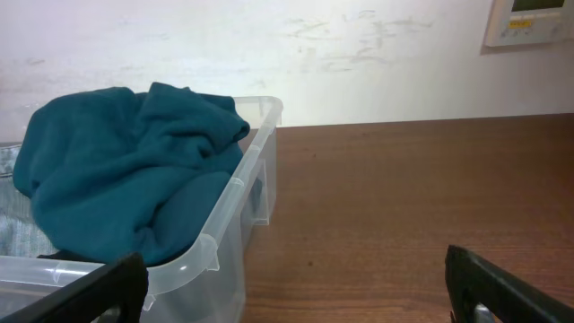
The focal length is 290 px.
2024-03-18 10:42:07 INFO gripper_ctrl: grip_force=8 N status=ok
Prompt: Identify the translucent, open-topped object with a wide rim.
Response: It is a clear plastic storage bin.

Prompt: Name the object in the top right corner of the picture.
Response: It is a white wall-mounted control panel with a small display.

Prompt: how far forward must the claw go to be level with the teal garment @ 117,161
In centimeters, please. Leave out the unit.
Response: 12.7

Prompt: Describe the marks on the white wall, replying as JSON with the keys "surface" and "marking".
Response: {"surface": "white wall", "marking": "faint grey scuffs and smudges"}

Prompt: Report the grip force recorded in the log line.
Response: 8 N

